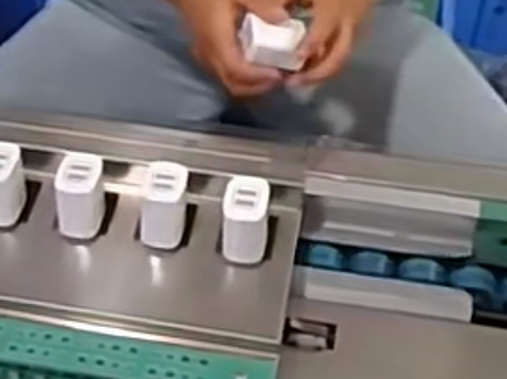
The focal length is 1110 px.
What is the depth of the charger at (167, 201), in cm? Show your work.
Endpoints: (166, 161), (161, 251)
Real span ~ 6.4 cm
Span in the image = sqrt((166 - 161)**2 + (251 - 161)**2) = 90 px
Distance = focal length * real span / span in the image = 1110 * 6.4 / 90 = 78.9 cm
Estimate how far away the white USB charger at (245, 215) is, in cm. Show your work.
Endpoints: (246, 175), (242, 266)
Real span ~ 6.4 cm
Span in the image = sqrt((246 - 242)**2 + (266 - 175)**2) = 91 px
Distance = focal length * real span / span in the image = 1110 * 6.4 / 91 = 78.1 cm
